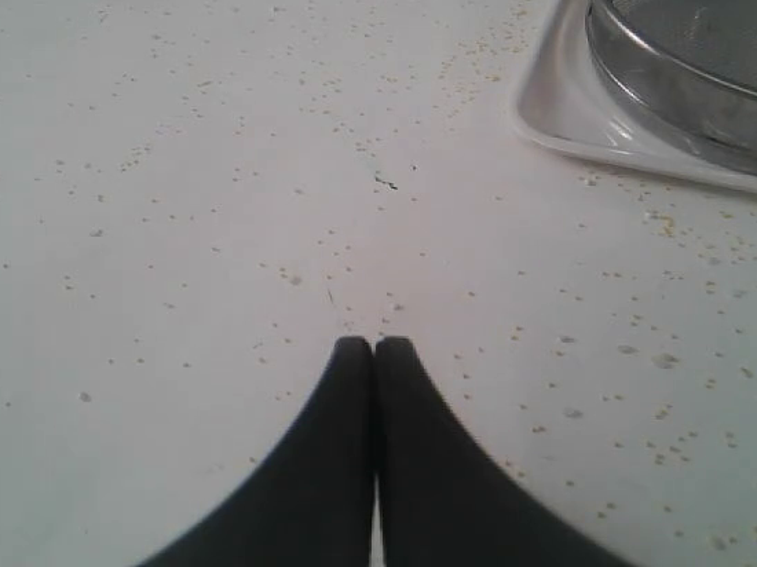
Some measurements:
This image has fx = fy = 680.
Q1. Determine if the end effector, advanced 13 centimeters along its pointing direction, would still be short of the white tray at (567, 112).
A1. yes

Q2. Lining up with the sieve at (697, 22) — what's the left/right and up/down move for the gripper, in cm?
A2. right 17.6 centimeters, then up 3.6 centimeters

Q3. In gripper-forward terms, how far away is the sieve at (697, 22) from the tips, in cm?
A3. 27.5 centimeters

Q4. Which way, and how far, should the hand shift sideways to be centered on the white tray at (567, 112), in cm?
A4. right 10.2 centimeters

